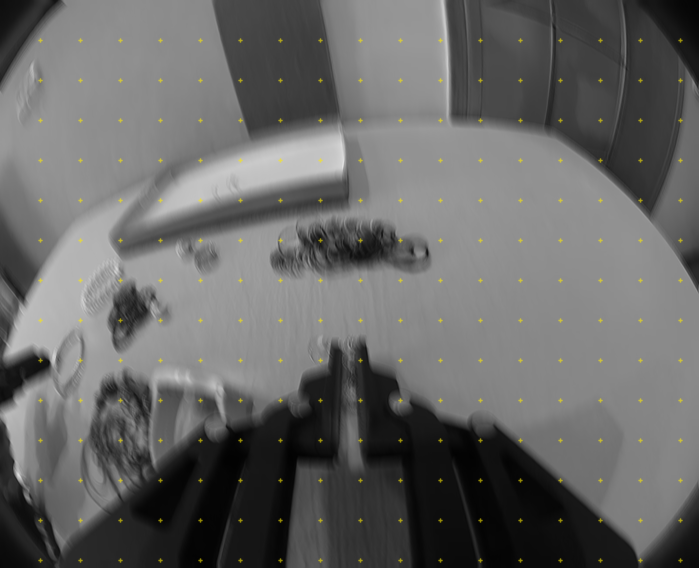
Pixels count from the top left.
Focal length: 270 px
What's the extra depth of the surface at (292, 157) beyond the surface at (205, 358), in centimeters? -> approximately 17.5 centimeters
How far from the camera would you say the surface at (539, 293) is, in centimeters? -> approximately 14.6 centimeters
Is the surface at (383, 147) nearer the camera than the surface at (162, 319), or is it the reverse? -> the surface at (162, 319)
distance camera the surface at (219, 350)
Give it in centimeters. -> approximately 15.1 centimeters
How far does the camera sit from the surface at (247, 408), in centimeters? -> approximately 12.1 centimeters
